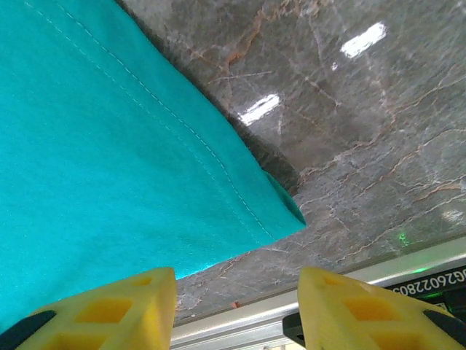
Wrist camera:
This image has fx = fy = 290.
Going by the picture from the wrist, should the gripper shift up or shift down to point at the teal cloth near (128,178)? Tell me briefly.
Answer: Should be up.
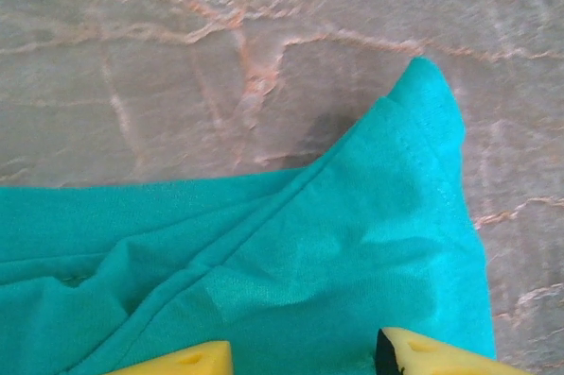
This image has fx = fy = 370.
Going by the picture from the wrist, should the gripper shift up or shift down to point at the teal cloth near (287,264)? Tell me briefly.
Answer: Should be up.
